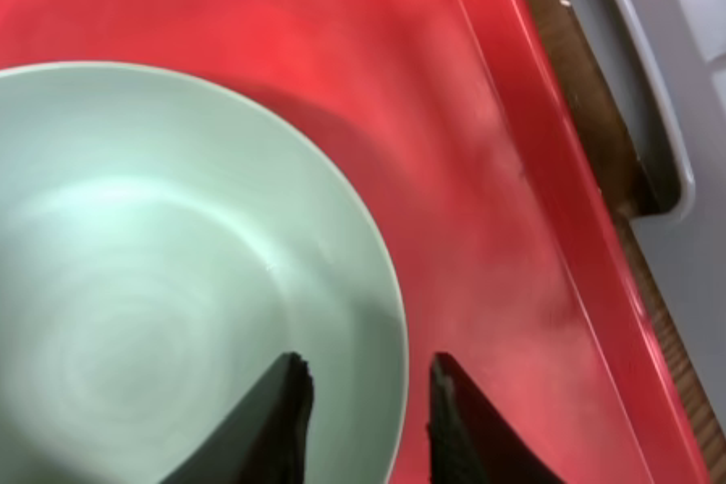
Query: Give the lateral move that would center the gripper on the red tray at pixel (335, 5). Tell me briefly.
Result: Looks like 1.1 cm to the left.
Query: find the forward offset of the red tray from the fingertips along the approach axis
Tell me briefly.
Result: 11.0 cm or so.
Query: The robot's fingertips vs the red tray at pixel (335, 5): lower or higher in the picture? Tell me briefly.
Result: The robot's fingertips are lower in the picture.
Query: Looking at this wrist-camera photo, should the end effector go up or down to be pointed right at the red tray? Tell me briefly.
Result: Shift up, then it points at the red tray.
